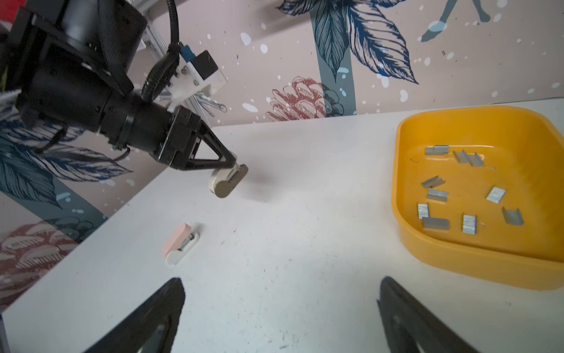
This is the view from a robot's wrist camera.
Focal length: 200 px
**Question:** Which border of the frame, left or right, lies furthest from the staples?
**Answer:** Left

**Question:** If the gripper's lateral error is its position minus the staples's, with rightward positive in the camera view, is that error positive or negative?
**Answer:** Negative

